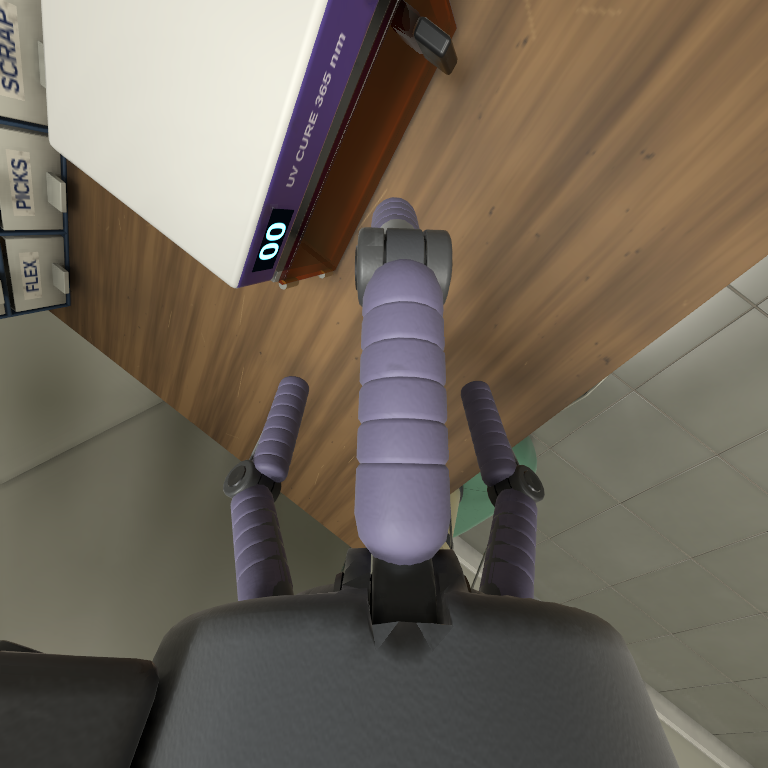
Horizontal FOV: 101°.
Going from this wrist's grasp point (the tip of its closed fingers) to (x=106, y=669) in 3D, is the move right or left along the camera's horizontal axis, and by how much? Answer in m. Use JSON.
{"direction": "left", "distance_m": 0.031}

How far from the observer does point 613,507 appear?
3.575ft

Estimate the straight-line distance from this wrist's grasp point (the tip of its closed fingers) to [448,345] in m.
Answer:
0.140

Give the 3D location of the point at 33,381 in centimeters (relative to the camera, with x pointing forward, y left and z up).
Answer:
(66.2, 73.3, 0.5)

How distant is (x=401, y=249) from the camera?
0.170ft

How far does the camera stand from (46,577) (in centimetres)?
70.2

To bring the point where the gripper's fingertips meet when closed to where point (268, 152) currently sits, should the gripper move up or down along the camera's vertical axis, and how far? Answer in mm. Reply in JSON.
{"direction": "up", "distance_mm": 85}

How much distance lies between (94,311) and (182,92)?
15.03 inches

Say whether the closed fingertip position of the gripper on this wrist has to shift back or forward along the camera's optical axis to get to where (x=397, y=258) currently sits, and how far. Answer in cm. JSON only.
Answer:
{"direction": "back", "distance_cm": 7.9}

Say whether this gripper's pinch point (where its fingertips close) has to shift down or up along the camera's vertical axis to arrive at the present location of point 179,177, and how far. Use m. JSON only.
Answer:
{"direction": "up", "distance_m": 0.087}

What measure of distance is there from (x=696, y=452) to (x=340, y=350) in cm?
116.7

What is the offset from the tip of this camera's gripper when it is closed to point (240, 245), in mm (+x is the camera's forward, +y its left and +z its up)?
(27, 73, 56)

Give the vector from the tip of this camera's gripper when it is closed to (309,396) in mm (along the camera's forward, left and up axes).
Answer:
(205, 80, -26)

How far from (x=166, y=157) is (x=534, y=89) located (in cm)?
19.9

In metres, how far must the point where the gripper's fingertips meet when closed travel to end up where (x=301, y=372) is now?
0.213

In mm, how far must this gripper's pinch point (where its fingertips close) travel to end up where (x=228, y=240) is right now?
103

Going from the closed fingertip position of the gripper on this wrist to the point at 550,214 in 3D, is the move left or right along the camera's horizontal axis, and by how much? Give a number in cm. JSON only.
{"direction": "right", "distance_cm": 10.4}

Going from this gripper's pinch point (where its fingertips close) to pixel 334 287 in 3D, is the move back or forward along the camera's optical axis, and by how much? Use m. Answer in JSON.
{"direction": "forward", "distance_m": 0.141}

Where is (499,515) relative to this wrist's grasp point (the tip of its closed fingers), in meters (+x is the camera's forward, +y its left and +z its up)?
(-0.025, -0.037, -0.056)

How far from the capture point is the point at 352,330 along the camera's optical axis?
0.284 meters
